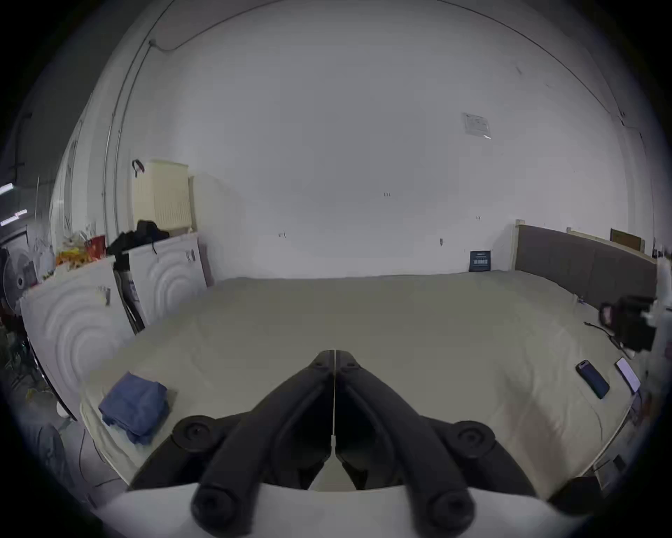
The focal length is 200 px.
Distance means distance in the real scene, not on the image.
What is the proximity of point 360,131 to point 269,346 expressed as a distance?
3.818 ft

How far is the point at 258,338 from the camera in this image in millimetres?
566

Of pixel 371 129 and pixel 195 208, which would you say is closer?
pixel 371 129

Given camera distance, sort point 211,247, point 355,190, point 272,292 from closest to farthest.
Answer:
point 272,292 → point 355,190 → point 211,247

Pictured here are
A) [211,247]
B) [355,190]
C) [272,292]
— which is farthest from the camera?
[211,247]

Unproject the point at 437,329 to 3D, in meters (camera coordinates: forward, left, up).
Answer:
(0.556, -0.317, -0.186)

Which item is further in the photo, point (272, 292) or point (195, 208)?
point (195, 208)

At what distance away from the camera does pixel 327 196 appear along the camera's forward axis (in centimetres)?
109.4

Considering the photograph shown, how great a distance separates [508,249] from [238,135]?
2.00 metres

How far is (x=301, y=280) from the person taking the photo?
1.14 m

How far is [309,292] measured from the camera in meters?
0.93

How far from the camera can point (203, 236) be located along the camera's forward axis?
4.075ft

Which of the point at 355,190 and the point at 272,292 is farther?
the point at 355,190

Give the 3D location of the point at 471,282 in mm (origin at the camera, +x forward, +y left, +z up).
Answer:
(886, -706, -64)

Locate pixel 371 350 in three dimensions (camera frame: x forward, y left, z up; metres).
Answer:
(0.500, -0.094, -0.217)

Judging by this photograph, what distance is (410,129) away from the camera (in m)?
0.93

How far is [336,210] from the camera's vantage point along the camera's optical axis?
111.1 centimetres

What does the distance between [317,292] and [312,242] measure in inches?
14.89

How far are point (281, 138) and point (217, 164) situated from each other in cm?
50.2

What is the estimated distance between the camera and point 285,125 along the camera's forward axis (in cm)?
98.9

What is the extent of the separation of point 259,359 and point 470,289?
35.96 inches

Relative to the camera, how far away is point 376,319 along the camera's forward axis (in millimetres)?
654

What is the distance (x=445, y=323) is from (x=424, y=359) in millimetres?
201
